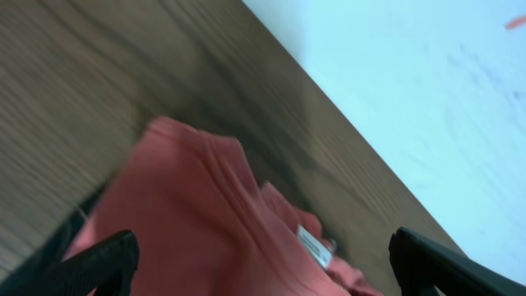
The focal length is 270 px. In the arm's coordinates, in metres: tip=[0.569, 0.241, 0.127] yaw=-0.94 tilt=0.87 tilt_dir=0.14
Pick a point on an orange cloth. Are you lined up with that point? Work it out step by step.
Orange cloth: pixel (212, 224)
Going straight down, the gripper lands at: (183, 233)
Error right in the picture ≈ 0.019 m
Error up in the picture ≈ 0.006 m
Picture right, in the arm's axes = (cos(yaw), sin(yaw)) = (cos(-0.94), sin(-0.94)) = (0.590, -0.808)
Picture up, in the arm's axes = (-sin(yaw), cos(yaw)) = (0.808, 0.590)
Move = error right × picture right + error up × picture up = 0.019 × (0.590, -0.808) + 0.006 × (0.808, 0.590) = (0.016, -0.012) m
Goal = tip + move = (0.569, 0.241) + (0.016, -0.012) = (0.585, 0.229) m
Length of the move = √(0.016² + (-0.012)²) = 0.02000 m
Lined up (within 0.02 m)? 0.02000 ≥ 0.02, so no
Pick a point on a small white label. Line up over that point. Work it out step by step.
Small white label: pixel (324, 259)
Going straight down, the gripper lands at: (183, 233)
Error right in the picture ≈ 0.086 m
Error up in the picture ≈ -0.017 m
Picture right, in the arm's axes = (cos(yaw), sin(yaw)) = (cos(-0.94), sin(-0.94)) = (0.590, -0.808)
Picture up, in the arm's axes = (-sin(yaw), cos(yaw)) = (0.808, 0.590)
Move = error right × picture right + error up × picture up = 0.086 × (0.590, -0.808) + (-0.017) × (0.808, 0.590) = (0.037, -0.080) m
Goal = tip + move = (0.569, 0.241) + (0.037, -0.080) = (0.606, 0.161) m
Length of the move = √(0.037² + (-0.080)²) = 0.088 m
Already lined up (within 0.02 m)? 0.088 ≥ 0.02, so no
